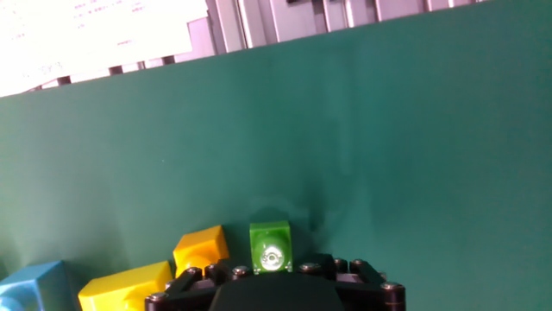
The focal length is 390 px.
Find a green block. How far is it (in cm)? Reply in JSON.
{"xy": [269, 233], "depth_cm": 29.5}
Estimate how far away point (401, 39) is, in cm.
30.2
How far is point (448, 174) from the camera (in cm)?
31.8
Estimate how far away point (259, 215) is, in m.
0.32
